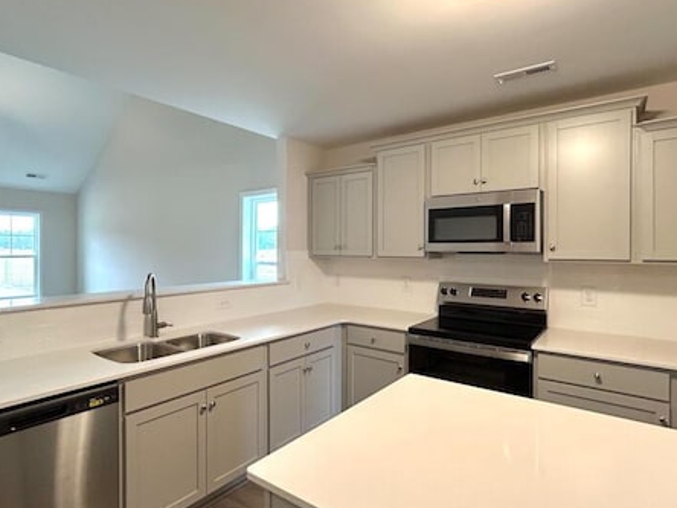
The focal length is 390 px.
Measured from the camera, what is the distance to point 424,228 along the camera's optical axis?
295 cm

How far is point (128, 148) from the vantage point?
19.0 feet

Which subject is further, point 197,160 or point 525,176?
point 197,160

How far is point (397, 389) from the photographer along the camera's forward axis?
4.84ft

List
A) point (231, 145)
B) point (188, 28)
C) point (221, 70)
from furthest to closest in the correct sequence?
1. point (231, 145)
2. point (221, 70)
3. point (188, 28)

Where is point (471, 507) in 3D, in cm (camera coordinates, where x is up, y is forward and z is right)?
(-51, 83, 26)

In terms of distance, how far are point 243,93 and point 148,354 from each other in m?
1.71

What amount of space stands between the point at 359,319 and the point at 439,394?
1.62 m

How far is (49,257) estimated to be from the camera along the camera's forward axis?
6.75 meters

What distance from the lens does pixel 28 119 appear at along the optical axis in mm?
4920

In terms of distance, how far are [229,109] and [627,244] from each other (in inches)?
102

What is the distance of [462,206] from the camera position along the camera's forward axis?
2.75 metres

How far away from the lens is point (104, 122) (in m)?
5.64

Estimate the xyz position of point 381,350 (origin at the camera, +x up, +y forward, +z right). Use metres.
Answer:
(-0.68, 2.85, 0.29)

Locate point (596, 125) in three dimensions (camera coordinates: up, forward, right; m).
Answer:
(0.73, 2.36, 1.45)

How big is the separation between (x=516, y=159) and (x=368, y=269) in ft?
4.97

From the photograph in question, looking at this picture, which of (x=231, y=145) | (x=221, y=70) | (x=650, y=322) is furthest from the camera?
(x=231, y=145)

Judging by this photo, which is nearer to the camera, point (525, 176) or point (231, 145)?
point (525, 176)

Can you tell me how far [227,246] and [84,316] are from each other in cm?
273

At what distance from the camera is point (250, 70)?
216 centimetres

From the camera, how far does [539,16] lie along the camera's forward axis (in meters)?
1.71

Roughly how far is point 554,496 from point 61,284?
8256mm

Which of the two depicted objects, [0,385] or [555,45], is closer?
[0,385]
